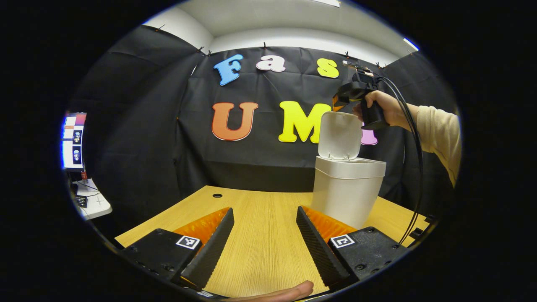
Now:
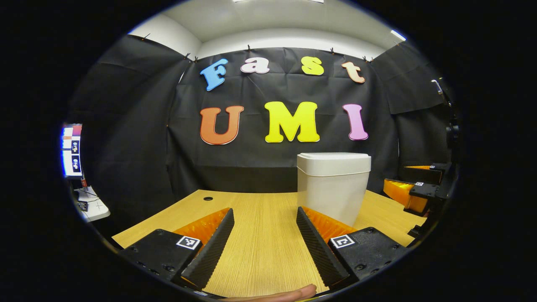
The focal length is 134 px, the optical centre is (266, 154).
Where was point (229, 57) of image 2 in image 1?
[244, 53]
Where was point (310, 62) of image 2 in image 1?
[326, 64]
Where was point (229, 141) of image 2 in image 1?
[241, 138]
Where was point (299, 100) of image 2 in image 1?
[314, 101]
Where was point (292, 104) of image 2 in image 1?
[307, 104]
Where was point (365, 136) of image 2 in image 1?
[374, 141]
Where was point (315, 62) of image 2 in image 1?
[330, 64]
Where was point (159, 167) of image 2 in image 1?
[166, 161]
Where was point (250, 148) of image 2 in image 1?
[262, 146]
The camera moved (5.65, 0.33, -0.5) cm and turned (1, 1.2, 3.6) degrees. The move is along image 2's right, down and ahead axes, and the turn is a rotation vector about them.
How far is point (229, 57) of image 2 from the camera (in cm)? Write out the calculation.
Same point in image 1: (244, 53)
Lens distortion: too large to triangulate
Depth by eye ≈ 80.4 cm
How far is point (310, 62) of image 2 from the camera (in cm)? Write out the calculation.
Same point in image 1: (326, 64)
Lens distortion: too large to triangulate
Depth by eye ≈ 82.0 cm
